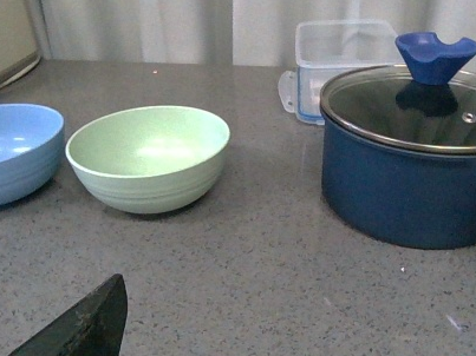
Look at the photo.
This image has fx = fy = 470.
### Identify whether the green bowl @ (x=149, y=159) is left or right of the gripper in the image.
left

### Say whether the blue handle @ (x=432, y=61) is left of the gripper.
nope

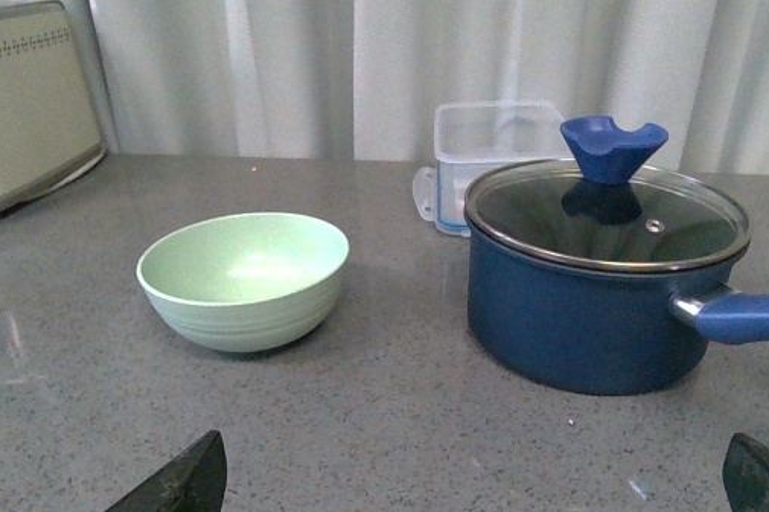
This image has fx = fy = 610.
### Identify whether the blue handle @ (x=611, y=153) is left or right of the gripper in the image.
right

### Say whether the green bowl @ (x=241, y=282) is left of the gripper.
yep

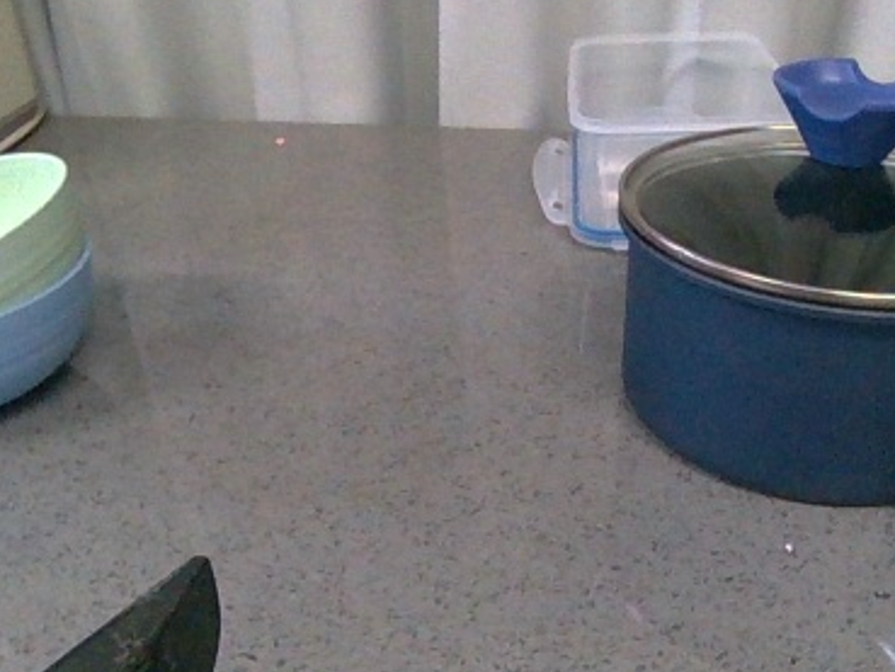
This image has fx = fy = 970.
### Identify whether the blue handle @ (x=850, y=120) is left or right of the gripper in the image.
right

